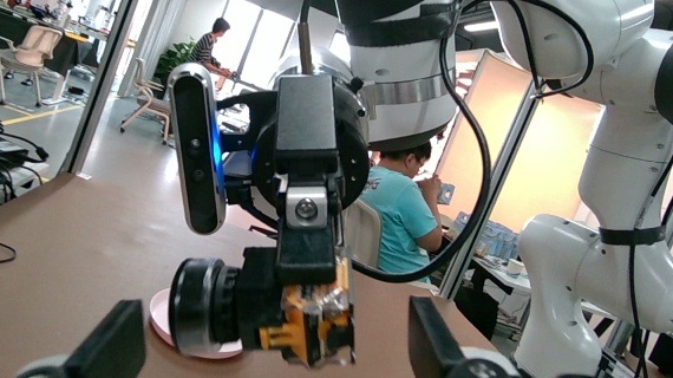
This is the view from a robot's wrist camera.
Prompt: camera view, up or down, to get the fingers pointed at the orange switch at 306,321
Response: down

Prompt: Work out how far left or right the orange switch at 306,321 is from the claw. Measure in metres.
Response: 0.010 metres right

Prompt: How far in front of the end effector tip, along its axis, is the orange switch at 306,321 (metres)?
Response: 0.033 metres

